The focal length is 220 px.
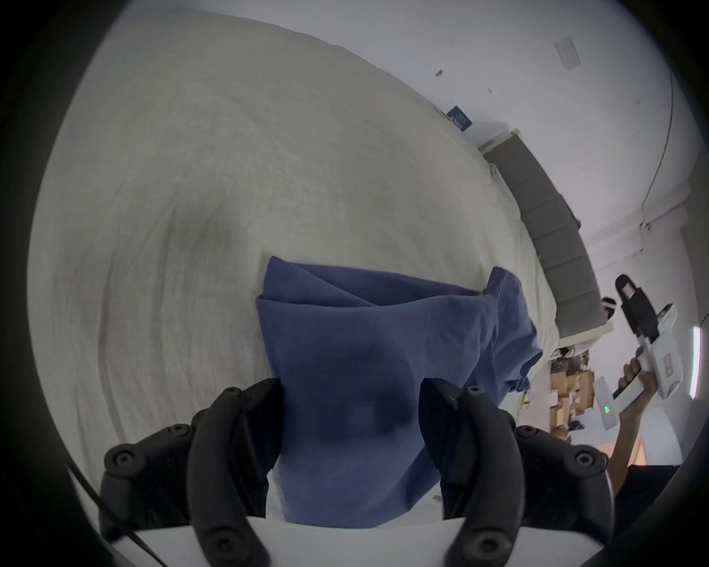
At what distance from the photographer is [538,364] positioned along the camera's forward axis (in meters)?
0.475

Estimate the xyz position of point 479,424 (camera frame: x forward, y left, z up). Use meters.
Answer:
(0.056, -0.044, -0.049)

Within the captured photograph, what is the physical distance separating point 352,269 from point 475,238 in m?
0.309

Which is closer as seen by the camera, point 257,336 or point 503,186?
point 257,336

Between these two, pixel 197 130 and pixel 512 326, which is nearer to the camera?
pixel 197 130

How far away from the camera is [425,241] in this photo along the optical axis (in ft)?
0.753

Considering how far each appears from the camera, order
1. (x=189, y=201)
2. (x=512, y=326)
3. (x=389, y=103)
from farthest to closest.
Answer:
(x=389, y=103) > (x=512, y=326) > (x=189, y=201)

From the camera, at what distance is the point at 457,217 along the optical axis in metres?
0.324

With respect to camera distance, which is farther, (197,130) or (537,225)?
(537,225)

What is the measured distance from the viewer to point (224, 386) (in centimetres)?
8.4

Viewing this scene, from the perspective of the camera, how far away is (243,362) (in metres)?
0.094

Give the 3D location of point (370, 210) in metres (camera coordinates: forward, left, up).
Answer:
(0.188, -0.015, 0.066)

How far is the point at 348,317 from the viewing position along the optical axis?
0.392 ft

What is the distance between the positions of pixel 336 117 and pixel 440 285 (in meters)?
0.229

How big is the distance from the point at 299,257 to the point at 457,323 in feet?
0.424

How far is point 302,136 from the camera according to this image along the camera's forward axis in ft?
0.549

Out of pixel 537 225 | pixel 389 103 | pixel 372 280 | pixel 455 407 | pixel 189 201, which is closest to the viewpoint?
pixel 455 407

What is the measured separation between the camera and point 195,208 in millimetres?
99

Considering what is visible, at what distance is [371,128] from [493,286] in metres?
0.271

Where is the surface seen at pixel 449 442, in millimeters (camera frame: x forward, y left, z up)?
(70, -40, -68)

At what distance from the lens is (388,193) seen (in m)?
0.215

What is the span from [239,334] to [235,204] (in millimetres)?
78

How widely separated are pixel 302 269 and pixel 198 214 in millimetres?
71
